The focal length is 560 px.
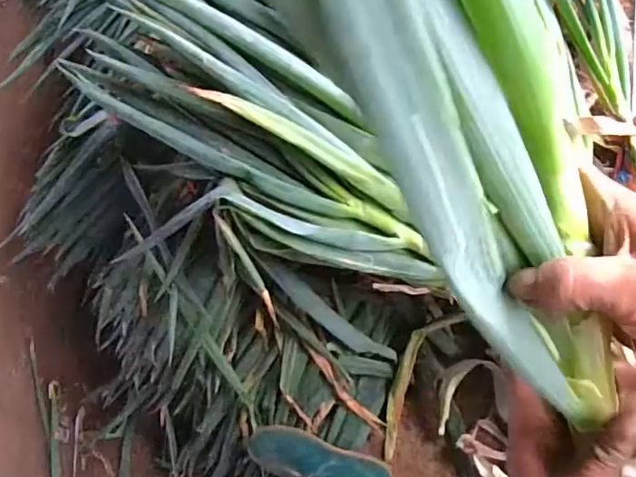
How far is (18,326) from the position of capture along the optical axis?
1.719 metres

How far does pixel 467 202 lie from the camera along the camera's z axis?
204 mm

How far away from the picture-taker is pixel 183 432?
43.80 inches

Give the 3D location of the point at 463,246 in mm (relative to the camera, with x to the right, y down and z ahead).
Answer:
(56, 3, 211)

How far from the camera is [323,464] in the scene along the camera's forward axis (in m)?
0.778

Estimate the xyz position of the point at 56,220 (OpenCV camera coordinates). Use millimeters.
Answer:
(-533, -48, 1037)

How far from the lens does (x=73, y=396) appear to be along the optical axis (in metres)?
1.419

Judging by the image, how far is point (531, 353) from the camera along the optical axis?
0.753 feet

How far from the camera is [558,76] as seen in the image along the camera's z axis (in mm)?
642

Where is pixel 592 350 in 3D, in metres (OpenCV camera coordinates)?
(0.127, 0.051, 0.233)

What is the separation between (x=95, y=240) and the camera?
1.084 m

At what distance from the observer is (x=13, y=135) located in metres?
2.028
